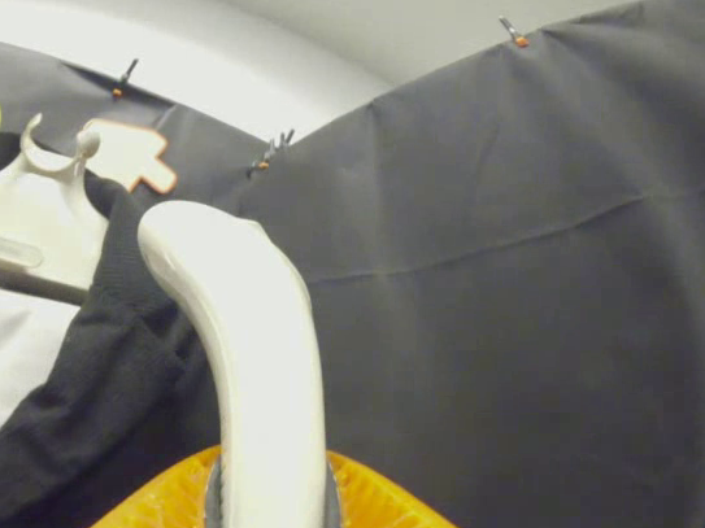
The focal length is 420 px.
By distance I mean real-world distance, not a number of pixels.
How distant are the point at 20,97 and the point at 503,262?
0.837 m

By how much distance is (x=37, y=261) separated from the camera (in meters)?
0.193

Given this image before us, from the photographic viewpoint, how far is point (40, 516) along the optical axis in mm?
115

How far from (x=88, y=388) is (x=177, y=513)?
0.111 m

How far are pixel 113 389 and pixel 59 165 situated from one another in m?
0.182

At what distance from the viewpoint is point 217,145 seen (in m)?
0.851

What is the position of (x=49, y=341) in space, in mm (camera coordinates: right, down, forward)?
(-155, 46, 171)

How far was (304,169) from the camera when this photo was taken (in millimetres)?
727

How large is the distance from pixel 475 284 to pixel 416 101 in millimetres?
344

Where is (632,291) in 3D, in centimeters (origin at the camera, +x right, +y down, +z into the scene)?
(25.3, 2.3, 30.7)

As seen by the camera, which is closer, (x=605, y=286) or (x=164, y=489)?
(x=164, y=489)

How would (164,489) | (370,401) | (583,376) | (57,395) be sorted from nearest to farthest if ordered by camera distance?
(164,489), (57,395), (583,376), (370,401)

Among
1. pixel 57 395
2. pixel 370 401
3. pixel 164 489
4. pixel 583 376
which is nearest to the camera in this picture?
pixel 164 489

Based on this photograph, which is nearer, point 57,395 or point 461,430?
point 57,395

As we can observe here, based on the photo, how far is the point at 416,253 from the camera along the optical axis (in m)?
0.489

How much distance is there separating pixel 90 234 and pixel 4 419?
145mm

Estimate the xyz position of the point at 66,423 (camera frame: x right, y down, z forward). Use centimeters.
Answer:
(-12.7, 8.4, 14.3)

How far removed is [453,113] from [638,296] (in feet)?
1.175

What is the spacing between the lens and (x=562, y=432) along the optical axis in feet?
1.006

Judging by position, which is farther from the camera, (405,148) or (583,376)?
(405,148)

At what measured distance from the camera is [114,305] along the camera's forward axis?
19.4 cm

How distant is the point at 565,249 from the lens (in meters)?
0.366

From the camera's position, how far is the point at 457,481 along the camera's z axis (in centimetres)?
34.7
